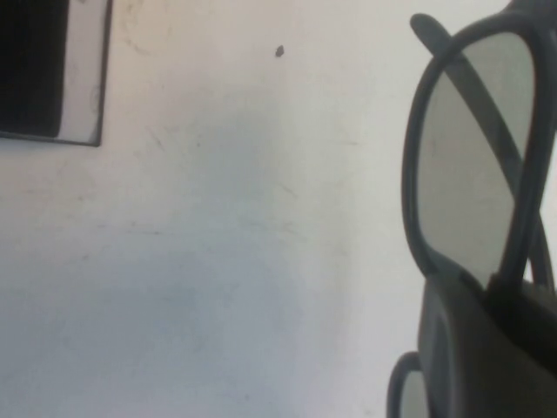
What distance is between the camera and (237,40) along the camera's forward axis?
20.7 cm

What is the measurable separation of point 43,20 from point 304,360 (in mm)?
156

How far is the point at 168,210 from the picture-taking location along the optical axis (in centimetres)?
21.0

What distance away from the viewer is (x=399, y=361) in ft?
0.681

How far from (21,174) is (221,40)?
0.314 ft

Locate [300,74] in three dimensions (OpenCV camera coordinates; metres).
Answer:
(0.012, -0.055, 0.207)

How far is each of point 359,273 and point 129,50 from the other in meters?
0.127

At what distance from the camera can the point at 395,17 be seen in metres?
0.205

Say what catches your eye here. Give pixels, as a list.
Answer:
- case [83, 70]
- glasses [473, 174]

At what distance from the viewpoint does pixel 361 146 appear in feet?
0.680

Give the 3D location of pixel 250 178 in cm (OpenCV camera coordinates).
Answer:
(-0.8, -1.5, 20.9)

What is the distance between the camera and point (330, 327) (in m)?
0.211

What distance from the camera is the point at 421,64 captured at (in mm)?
205

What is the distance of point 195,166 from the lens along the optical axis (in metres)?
0.209

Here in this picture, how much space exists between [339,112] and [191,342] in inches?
4.32
